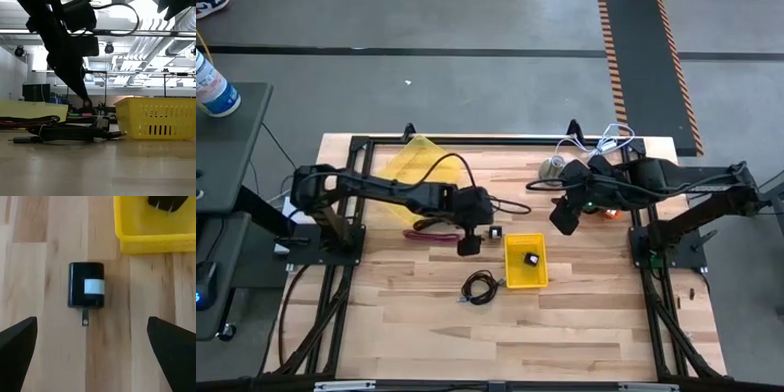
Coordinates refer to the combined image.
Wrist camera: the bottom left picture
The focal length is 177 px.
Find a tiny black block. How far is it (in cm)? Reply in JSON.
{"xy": [86, 292], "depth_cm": 15.1}
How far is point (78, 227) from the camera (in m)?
0.195
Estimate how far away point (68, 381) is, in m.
0.170
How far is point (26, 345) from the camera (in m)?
0.088
